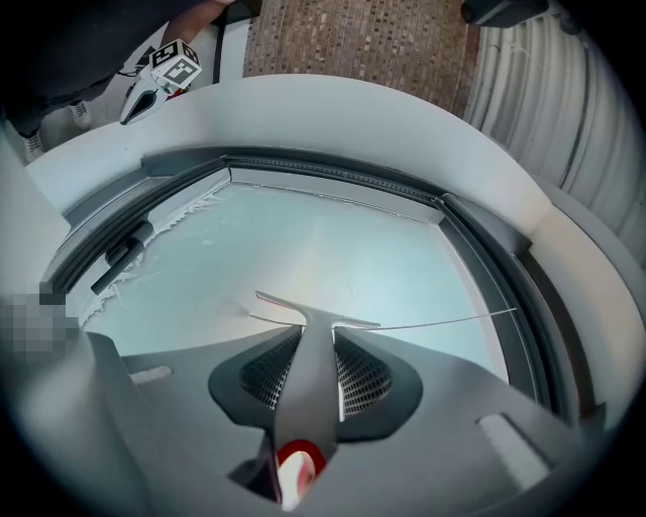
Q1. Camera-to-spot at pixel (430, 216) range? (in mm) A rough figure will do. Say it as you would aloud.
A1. four hundred thirty-five millimetres

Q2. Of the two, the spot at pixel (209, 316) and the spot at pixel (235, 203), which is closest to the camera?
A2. the spot at pixel (209, 316)

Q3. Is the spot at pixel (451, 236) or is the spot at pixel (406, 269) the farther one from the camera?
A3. the spot at pixel (451, 236)

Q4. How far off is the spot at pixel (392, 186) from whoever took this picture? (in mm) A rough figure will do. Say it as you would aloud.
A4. four hundred thirteen millimetres

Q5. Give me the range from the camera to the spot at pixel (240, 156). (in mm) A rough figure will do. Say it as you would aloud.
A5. four hundred twenty-six millimetres

